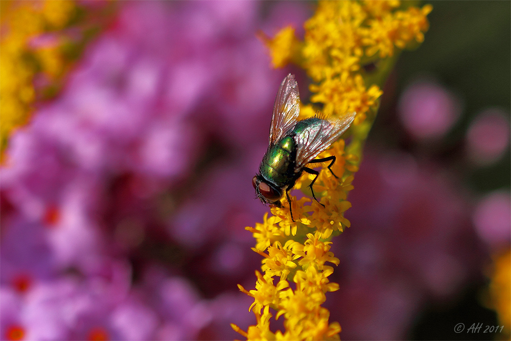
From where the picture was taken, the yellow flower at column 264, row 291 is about 5 centimetres away.
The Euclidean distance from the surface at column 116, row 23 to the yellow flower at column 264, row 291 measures 5 centimetres.
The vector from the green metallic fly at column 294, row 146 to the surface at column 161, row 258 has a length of 2 centimetres.
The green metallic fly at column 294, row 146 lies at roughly 6 centimetres from the camera.
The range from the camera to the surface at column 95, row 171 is 7 centimetres.
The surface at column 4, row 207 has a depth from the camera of 7 centimetres.
